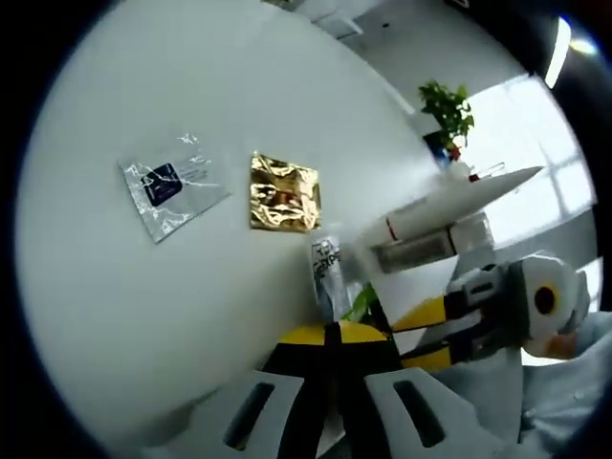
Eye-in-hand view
Range to point (399, 117)?
A) 0.663 m
B) 0.323 m
A)
How far into the scene is point (171, 234), counting from the camera?
A) 0.050 m
B) 0.089 m
B)
camera distance: the dark label located at (172, 185) less than the gold foil sachet located at (283, 194)?
A) Yes
B) No
A)
What's the camera's distance to the potted plant located at (448, 114)?
A) 1.074 m
B) 0.694 m
B)
Depth to point (404, 347), please.
A) 0.202 m
B) 0.381 m
A)
How much distance separates the camera from point (170, 189)?
A) 0.139 m
B) 0.063 m
C) 0.043 m
D) 0.094 m
D)
What's the distance from my viewpoint to point (357, 165)?
A) 0.541 m
B) 0.252 m
B)
Estimate the camera's range to point (474, 272).
A) 0.222 m
B) 0.150 m
B)
